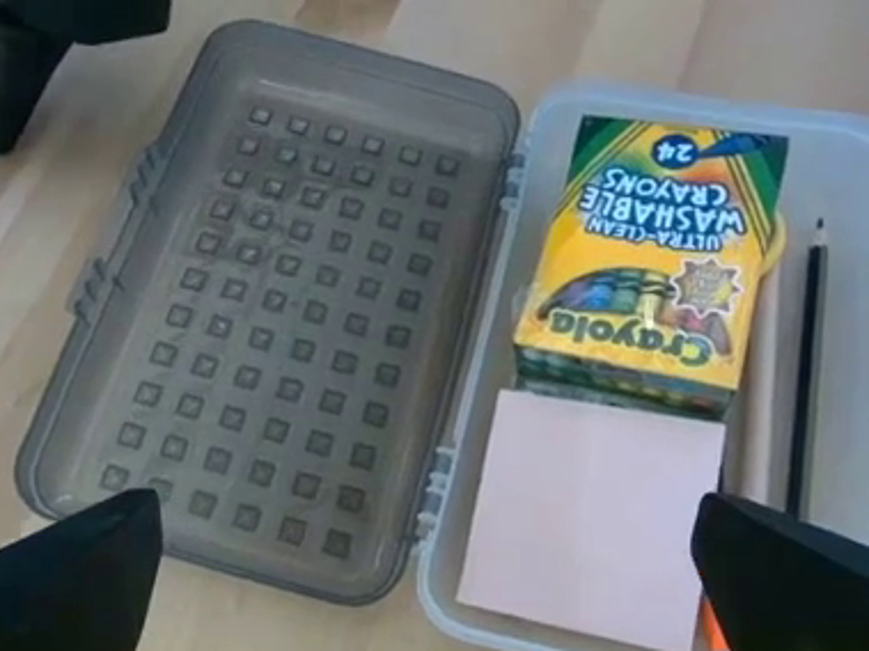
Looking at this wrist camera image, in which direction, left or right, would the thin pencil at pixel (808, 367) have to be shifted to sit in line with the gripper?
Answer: left
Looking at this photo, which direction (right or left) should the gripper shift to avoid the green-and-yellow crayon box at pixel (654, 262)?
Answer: left
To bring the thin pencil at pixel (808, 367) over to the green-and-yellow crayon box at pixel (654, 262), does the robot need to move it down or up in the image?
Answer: up
